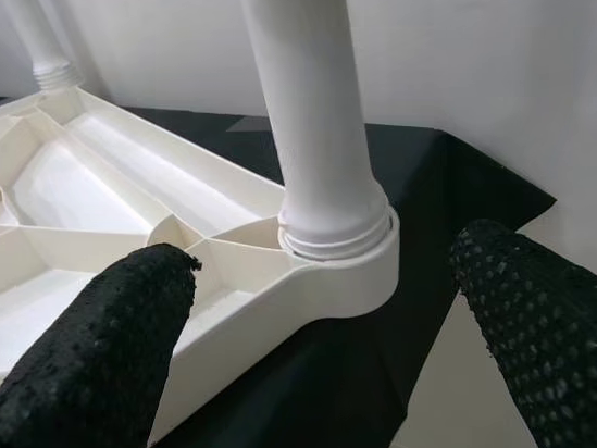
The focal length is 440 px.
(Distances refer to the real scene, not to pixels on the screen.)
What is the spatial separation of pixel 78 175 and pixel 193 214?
0.502 feet

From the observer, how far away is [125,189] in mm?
318

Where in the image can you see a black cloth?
[436,240]

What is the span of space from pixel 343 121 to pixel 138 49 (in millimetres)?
404

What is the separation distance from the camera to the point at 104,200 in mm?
331

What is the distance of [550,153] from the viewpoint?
33.7cm

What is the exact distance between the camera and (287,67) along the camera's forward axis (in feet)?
0.485

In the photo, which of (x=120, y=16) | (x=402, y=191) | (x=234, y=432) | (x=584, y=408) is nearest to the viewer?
(x=584, y=408)

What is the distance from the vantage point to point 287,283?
0.182 meters

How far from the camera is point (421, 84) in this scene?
1.188 ft

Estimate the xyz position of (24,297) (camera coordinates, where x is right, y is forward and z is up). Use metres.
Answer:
(-0.158, 0.256, -0.042)

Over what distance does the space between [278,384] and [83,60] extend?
0.493m

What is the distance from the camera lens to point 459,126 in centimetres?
36.5

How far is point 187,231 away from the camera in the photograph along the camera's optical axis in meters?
0.232

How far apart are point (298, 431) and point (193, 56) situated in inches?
15.25

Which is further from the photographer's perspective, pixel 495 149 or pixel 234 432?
pixel 495 149

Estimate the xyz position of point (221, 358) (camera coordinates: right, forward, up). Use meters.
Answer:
(-0.030, 0.176, -0.053)
